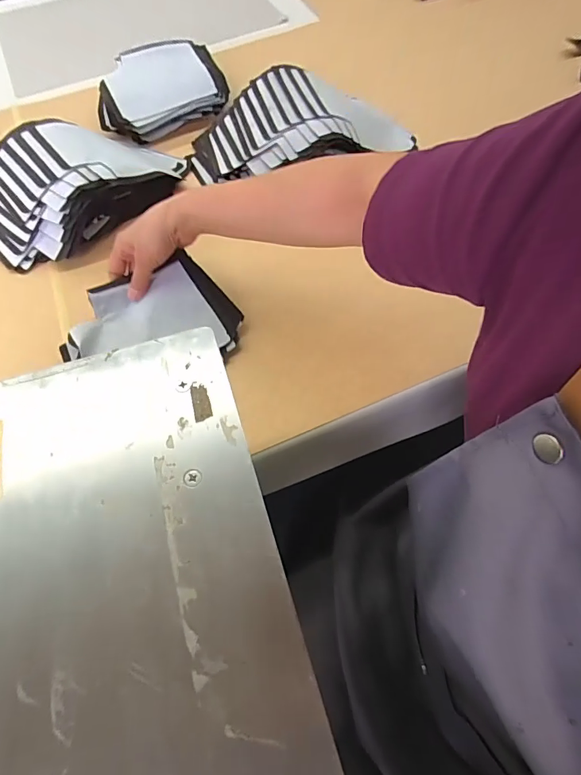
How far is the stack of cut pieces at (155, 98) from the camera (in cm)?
71.2
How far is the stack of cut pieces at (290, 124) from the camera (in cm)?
62.6
